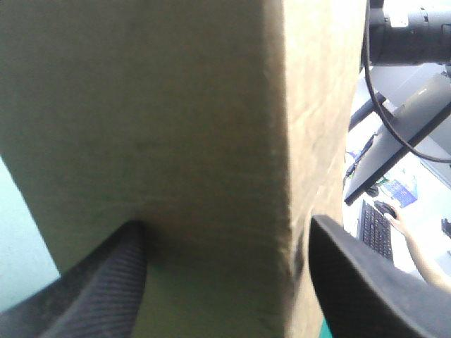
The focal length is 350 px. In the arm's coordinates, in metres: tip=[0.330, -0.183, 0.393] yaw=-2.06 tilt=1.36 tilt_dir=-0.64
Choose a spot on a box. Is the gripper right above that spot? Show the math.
Box: at (177, 105)
Where the gripper would land: (227, 243)
Offset right in the image ≈ -0.039 m
Offset up in the image ≈ 0.005 m
Image right, in the arm's axes = (cos(yaw), sin(yaw)) = (cos(-2.06), sin(-2.06)) = (-0.470, -0.883)
Image up, in the arm's axes = (-sin(yaw), cos(yaw)) = (0.883, -0.470)
Move = offset right · image right + offset up · image up = -0.039 · (-0.470, -0.883) + 0.005 · (0.883, -0.470) = (0.023, 0.032) m
Target = tip + move = (0.330, -0.183) + (0.023, 0.032) = (0.353, -0.151) m
Distance to move = √(0.023² + 0.032²) = 0.039 m
Lined up (within 0.02 m)? 0.039 ≥ 0.02, so no
